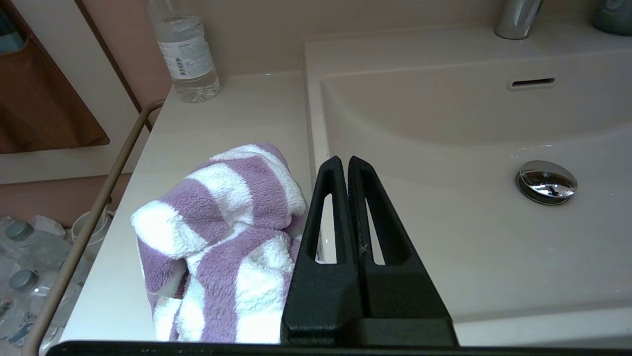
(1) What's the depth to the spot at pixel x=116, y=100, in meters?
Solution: I'd say 0.621 meters.
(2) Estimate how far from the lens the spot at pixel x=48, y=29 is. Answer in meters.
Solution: That's 0.503 meters.
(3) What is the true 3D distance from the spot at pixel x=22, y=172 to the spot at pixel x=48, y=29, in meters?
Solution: 0.475 meters or so.
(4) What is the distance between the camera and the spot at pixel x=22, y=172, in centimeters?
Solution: Around 79.1 centimeters.
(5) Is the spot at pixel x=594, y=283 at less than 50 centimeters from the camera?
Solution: yes
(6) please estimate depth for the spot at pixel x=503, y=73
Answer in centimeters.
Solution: About 43.5 centimeters.
